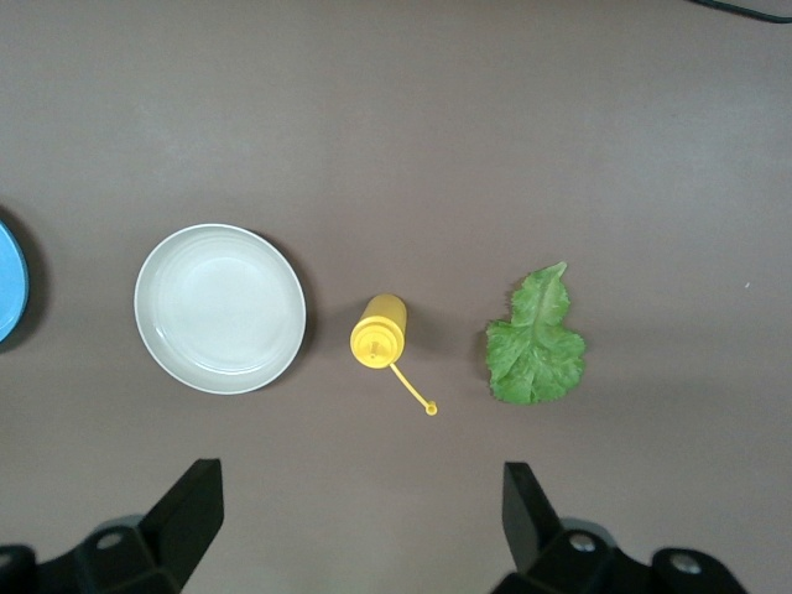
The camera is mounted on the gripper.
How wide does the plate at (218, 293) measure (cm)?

19.6 centimetres

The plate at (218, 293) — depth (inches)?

22.0 inches

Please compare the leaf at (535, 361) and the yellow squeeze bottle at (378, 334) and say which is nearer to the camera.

the yellow squeeze bottle

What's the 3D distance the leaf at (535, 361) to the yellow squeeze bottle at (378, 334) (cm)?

22.1 centimetres

